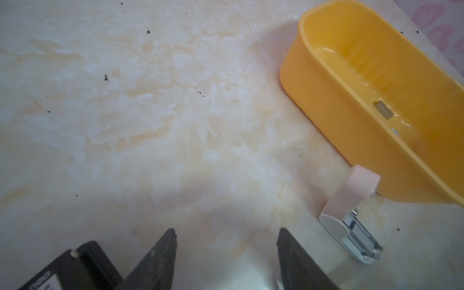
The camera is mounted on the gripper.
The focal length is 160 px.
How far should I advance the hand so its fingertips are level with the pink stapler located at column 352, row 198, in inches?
Still 1.2 inches.
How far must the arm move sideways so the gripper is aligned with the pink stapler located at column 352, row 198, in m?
Estimate: 0.097 meters to the right.
